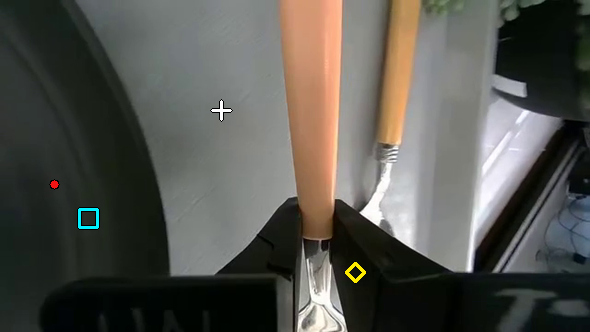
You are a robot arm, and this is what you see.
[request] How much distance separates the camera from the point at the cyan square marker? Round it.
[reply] 10 centimeters.
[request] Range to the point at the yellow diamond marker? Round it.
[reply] 7 centimeters.
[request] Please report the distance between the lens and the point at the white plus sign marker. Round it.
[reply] 12 centimeters.
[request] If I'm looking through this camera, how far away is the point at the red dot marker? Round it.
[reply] 9 centimeters.
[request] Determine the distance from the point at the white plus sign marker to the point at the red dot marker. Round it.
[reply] 6 centimeters.
